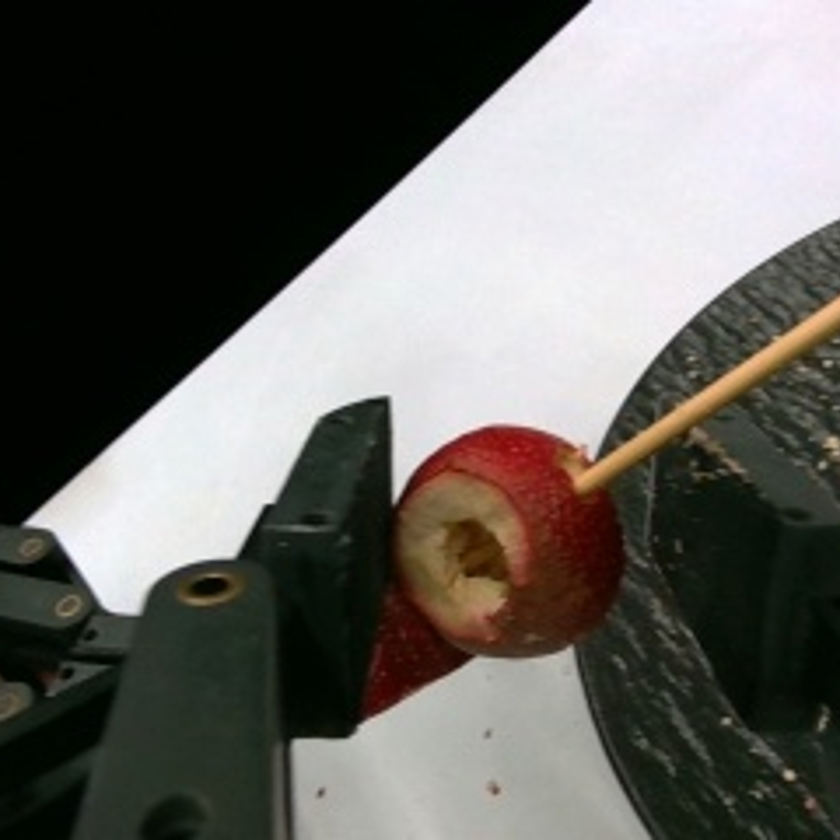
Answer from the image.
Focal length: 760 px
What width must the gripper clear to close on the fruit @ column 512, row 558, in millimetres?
27 millimetres
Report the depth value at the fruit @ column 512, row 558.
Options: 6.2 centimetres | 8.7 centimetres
8.7 centimetres
